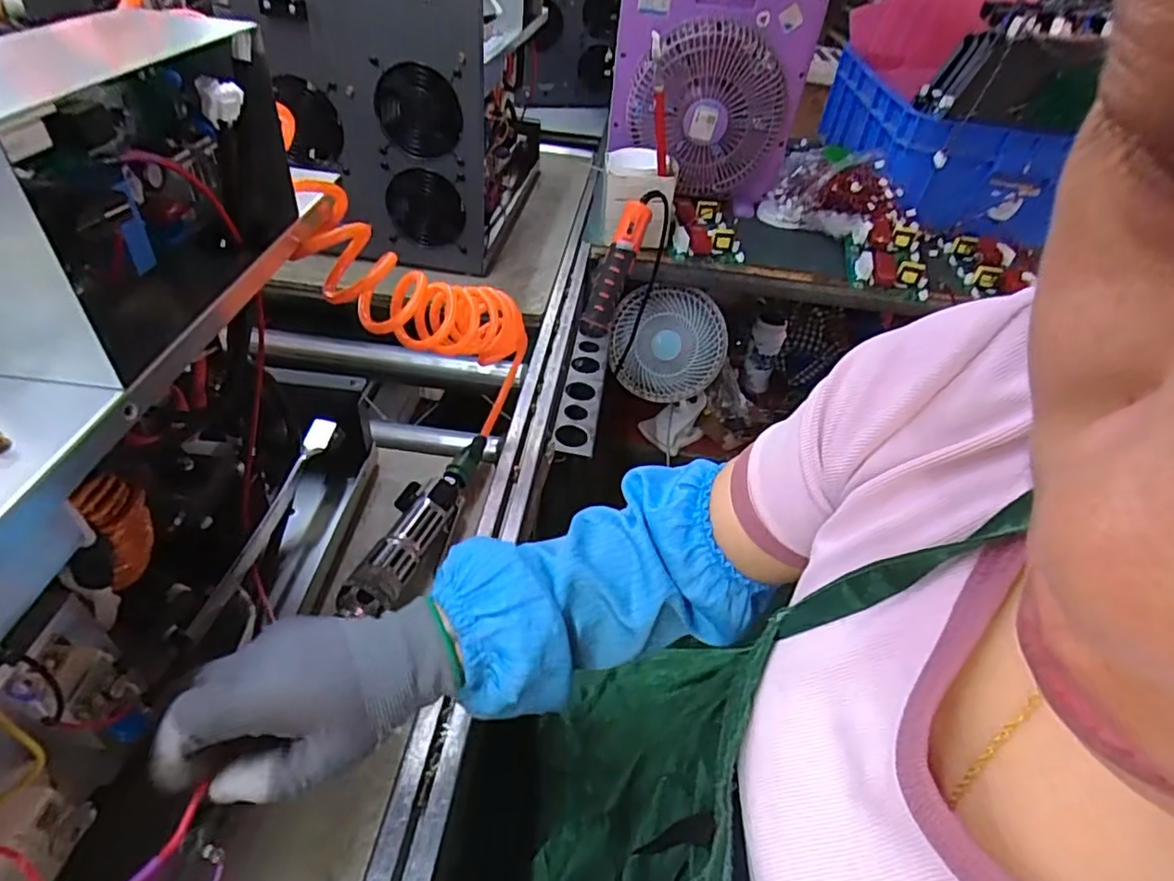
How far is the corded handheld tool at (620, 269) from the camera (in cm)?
88.7
